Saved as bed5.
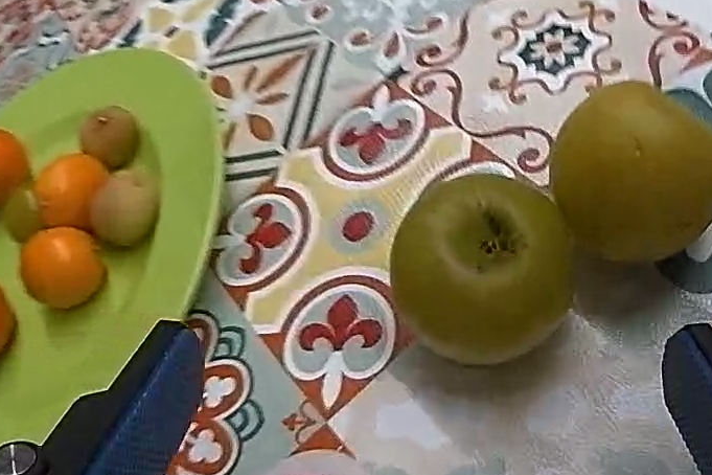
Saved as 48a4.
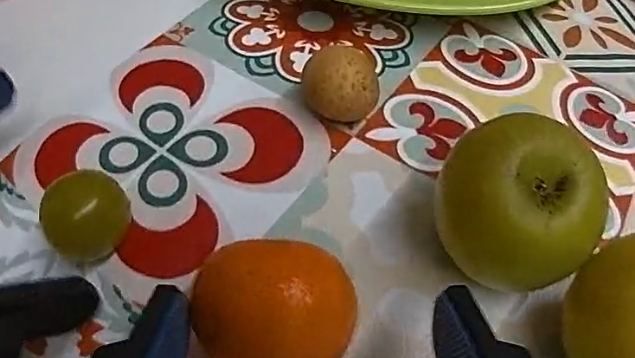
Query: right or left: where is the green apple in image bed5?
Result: right
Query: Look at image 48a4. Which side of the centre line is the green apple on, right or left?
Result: right
